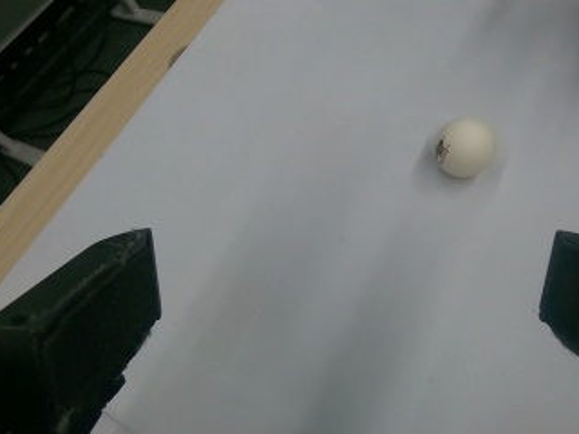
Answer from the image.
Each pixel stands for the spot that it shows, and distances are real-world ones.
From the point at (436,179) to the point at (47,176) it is 38.8 cm.
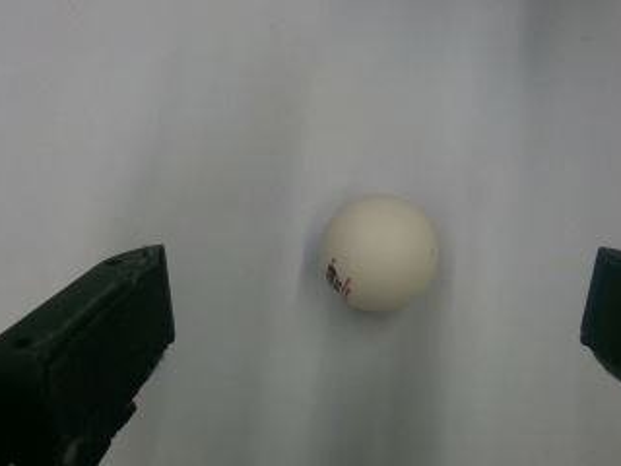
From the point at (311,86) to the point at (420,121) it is 5.3 cm.
